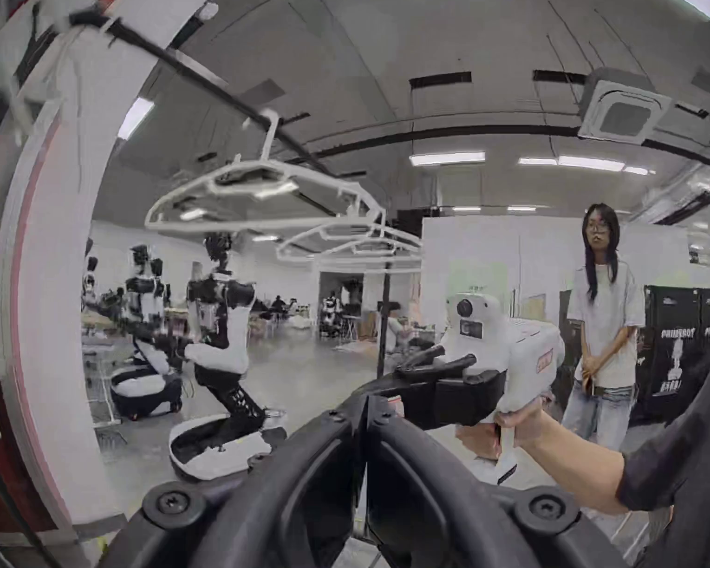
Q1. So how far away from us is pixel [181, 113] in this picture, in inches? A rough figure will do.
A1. The z-distance from the camera to pixel [181, 113] is 134 in.

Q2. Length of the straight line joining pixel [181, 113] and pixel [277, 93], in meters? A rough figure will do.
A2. The distance from pixel [181, 113] to pixel [277, 93] is 1.80 m.

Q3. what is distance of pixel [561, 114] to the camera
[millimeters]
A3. In this image, the depth of pixel [561, 114] is roughly 2682 mm.

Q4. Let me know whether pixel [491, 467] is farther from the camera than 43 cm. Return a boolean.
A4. False

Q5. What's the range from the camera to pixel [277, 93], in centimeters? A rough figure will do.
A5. Along the camera's viewing axis, pixel [277, 93] is 371 cm out.

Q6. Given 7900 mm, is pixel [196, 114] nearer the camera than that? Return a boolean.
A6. True

